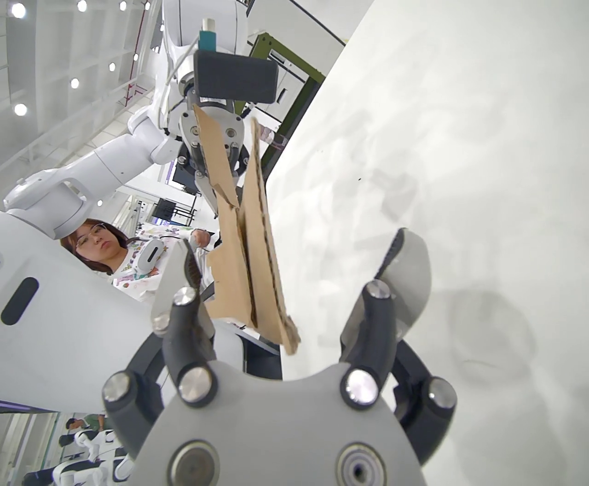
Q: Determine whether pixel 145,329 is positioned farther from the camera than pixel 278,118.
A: No.
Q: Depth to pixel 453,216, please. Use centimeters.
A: 21 cm.
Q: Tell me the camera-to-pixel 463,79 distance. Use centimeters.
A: 24 cm.
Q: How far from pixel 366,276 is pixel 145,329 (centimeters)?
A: 43 cm.
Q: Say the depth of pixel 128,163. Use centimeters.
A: 45 cm.
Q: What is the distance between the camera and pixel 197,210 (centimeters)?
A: 530 cm.
